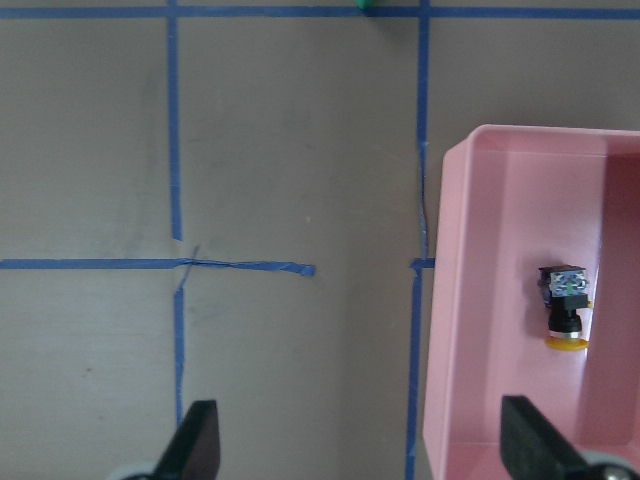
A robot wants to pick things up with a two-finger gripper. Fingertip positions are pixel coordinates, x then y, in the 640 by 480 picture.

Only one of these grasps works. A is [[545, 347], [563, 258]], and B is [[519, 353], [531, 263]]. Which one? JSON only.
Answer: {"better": "A", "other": "slips"}

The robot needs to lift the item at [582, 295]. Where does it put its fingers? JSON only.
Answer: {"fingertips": [[523, 304], [594, 299]]}

